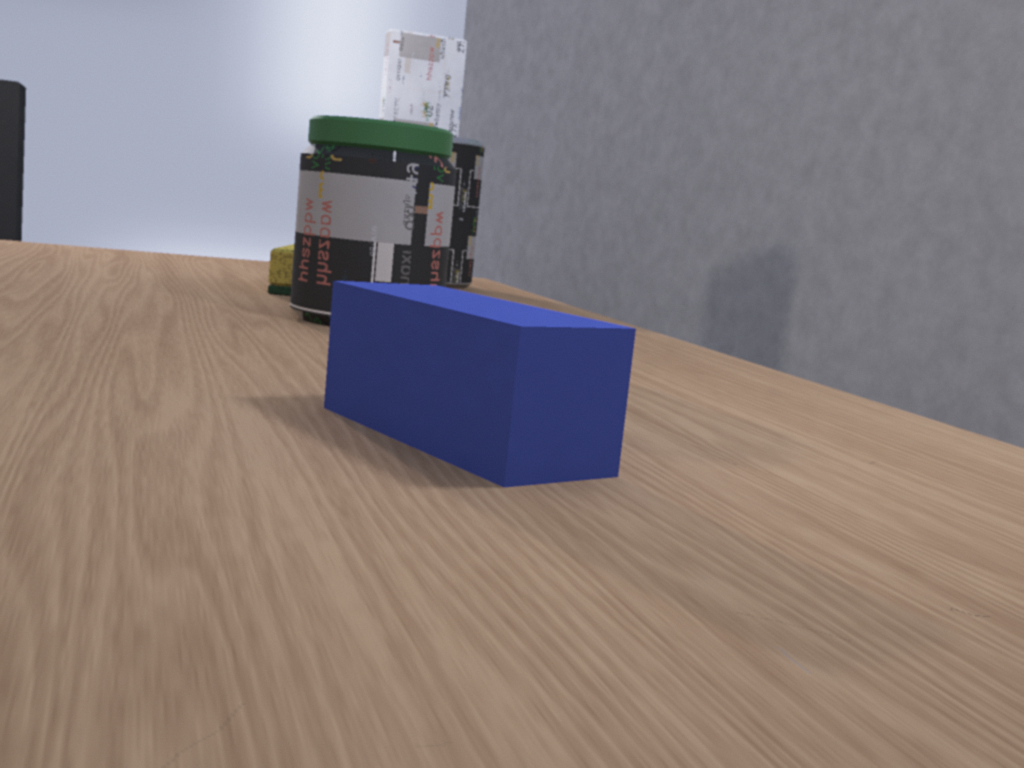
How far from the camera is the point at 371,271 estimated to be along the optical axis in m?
0.56

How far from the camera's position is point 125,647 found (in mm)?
164

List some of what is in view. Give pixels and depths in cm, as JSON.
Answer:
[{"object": "jar", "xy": [370, 208], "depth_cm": 55.2}]

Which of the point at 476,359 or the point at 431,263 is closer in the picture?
the point at 476,359

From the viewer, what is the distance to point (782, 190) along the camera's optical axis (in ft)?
11.64

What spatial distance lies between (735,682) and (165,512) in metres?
0.12

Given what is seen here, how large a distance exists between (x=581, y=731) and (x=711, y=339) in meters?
3.76

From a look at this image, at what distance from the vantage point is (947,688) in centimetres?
18.1

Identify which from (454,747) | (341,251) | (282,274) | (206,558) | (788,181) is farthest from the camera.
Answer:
(788,181)

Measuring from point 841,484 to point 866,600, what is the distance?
10.7 centimetres

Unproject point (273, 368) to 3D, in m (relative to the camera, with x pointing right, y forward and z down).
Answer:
(-0.093, 0.425, -0.006)

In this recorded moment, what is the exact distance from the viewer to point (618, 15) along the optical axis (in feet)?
14.28

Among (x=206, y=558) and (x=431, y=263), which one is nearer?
(x=206, y=558)

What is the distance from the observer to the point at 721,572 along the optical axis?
0.753 ft

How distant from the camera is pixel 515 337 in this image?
0.904 ft

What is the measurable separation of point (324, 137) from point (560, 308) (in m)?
0.30

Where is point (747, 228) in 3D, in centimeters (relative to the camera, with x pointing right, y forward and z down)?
(79.6, 369.1, -52.6)

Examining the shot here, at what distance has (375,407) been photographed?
0.33 m
